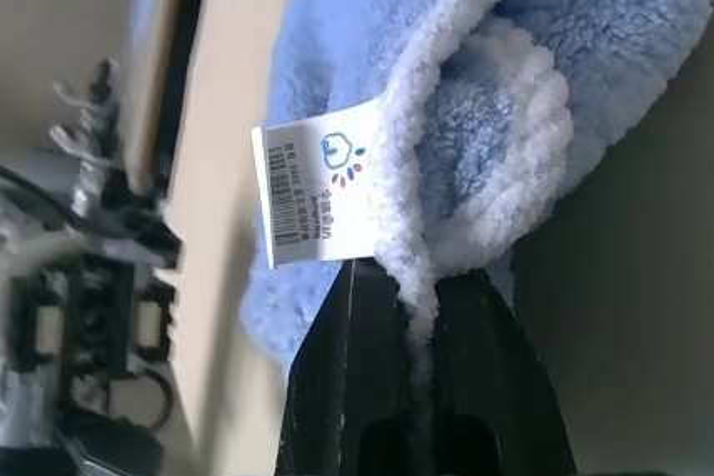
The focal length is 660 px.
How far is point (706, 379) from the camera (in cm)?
11.0
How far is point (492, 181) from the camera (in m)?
0.105
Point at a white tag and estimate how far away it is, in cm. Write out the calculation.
Pixel: (311, 162)
Edges: (313, 117), (329, 260)
Size in pixels = sqrt((329 - 313)**2 + (260 - 117)**2) = 144 px
Physical size ~ 2.7 cm
Distance = focal length * physical size / size in pixels = 660 * 2.7 / 144 = 12.4 cm
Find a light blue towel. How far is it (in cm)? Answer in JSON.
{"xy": [516, 25], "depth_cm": 11.8}
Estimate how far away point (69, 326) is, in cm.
30.4
